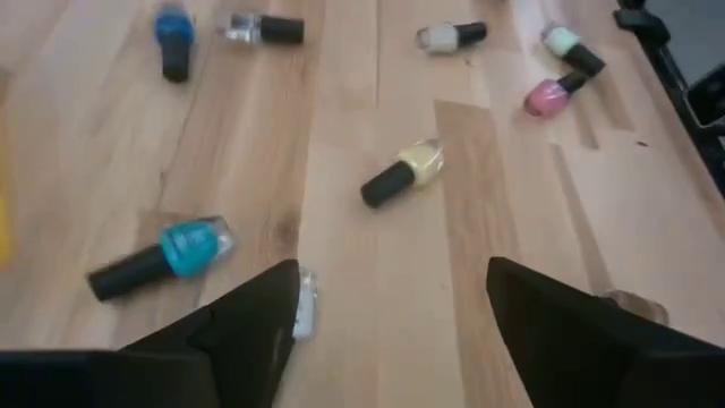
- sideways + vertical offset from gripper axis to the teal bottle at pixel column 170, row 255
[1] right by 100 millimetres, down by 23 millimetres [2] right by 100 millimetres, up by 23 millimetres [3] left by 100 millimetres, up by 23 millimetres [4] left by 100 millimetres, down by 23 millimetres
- [4] left by 100 millimetres, down by 23 millimetres
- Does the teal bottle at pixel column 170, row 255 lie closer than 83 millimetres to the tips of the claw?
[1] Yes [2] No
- [2] No
